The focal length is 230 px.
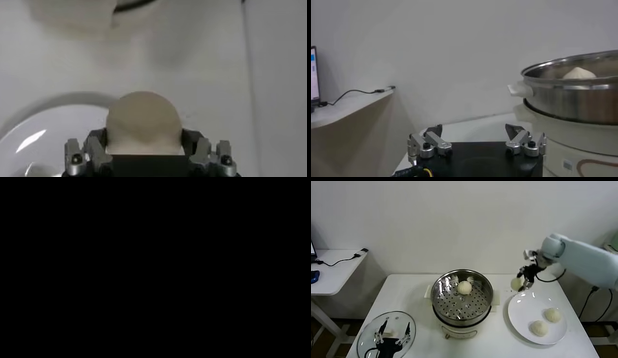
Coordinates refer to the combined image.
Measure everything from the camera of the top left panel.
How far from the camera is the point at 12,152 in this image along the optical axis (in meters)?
0.369

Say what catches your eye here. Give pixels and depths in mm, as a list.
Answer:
- baozi (144,118): 225 mm

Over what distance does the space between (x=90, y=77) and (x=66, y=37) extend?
0.306ft

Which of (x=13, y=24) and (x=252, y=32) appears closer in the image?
(x=13, y=24)

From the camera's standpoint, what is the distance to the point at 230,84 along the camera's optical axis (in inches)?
19.69

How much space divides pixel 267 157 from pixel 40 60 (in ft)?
1.544

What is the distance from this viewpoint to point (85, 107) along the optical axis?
416 mm

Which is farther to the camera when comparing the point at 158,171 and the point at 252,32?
the point at 252,32

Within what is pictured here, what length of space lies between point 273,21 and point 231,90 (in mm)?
158

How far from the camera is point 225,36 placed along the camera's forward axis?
516 mm

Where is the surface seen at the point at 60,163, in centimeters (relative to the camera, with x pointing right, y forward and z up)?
(-16.6, 39.3, -13.3)

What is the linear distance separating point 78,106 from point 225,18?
37.8 cm

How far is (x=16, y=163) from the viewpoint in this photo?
1.219 feet

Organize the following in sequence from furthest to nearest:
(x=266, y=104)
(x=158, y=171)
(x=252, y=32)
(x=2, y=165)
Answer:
(x=252, y=32) → (x=266, y=104) → (x=2, y=165) → (x=158, y=171)

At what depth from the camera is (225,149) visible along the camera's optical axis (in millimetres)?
172

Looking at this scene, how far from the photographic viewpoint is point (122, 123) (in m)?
0.220

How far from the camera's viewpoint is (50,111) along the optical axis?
39.7 cm

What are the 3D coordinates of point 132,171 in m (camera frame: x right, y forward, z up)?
(-0.014, 0.148, -0.054)
